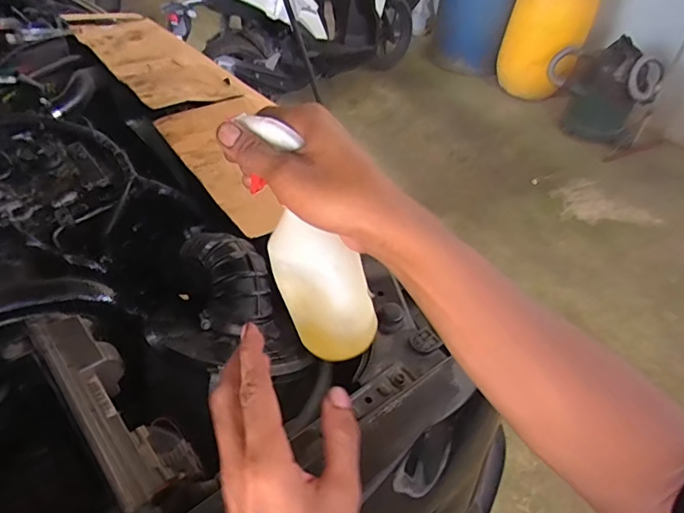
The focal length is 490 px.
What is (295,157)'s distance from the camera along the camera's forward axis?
12.97 inches

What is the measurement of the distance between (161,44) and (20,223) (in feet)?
2.022

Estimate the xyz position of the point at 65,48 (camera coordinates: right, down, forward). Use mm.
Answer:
(-626, -470, 1110)

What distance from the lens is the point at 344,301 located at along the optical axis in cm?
39.2

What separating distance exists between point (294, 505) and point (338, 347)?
13.9 centimetres

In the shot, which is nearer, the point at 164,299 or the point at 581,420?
the point at 581,420

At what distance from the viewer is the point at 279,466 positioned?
0.942ft

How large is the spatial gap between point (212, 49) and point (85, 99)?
6.144ft

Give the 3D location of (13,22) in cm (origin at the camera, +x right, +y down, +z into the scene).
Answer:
(-75.1, -53.4, 112.2)

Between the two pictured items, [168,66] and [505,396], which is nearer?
[505,396]

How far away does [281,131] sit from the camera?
34.4 cm

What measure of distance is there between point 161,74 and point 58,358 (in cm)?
73.5

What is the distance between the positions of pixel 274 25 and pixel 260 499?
8.965 ft

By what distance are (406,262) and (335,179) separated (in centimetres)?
7.1

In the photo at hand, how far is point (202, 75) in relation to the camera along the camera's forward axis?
1054 millimetres

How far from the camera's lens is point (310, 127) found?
337mm

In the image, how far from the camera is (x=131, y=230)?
3.024ft

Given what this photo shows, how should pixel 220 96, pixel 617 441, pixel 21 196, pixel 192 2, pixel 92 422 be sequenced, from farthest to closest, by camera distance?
pixel 192 2, pixel 220 96, pixel 21 196, pixel 92 422, pixel 617 441

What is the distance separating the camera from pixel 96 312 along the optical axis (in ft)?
2.307

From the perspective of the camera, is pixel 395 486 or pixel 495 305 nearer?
pixel 495 305

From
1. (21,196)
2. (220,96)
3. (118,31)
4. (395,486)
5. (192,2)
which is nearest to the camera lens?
(395,486)

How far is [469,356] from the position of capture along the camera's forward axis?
0.342 m

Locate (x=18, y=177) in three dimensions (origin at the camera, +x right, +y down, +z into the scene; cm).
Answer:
(-53.6, -13.1, 81.4)
